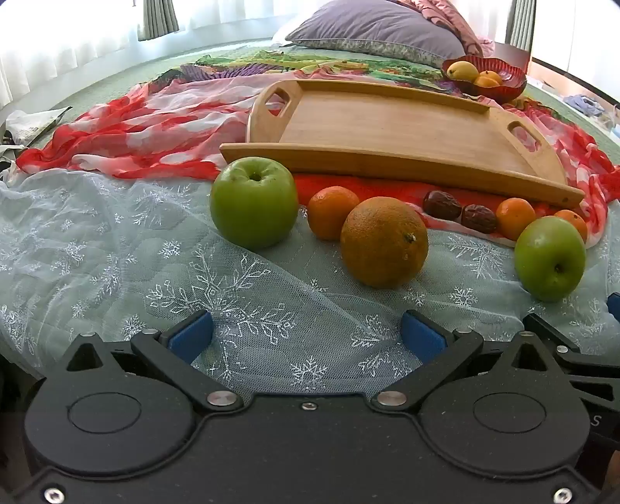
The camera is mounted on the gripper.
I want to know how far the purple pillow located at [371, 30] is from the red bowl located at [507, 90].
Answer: About 58.7 cm
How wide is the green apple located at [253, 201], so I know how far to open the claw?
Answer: About 5.4 cm
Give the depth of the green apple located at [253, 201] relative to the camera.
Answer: About 16.0 cm
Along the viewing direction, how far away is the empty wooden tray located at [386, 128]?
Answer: About 31.0 cm
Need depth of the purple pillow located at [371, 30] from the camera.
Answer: About 79.4 cm
